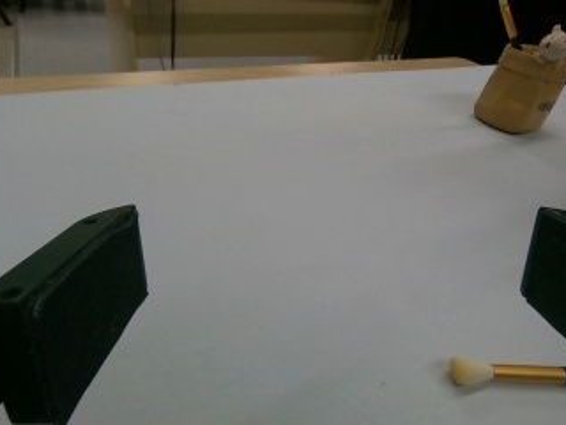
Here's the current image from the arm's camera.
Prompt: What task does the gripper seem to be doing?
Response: Probably picking up a makeup brush.

Prompt: What's farther from the viewpoint: the spot at pixel x=163, y=218 or the brush at x=522, y=372?
Response: The spot at pixel x=163, y=218

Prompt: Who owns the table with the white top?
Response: I can't tell from the photo who owns the table.

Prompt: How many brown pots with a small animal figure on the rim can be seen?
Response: There is one brown pot with a small animal figure on its rim.

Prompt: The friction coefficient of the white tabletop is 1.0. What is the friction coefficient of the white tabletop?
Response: The white tabletop's friction coefficient is 1.0.

Prompt: depth from camera for the spot at pixel x=161, y=165
Response: 10.9 inches

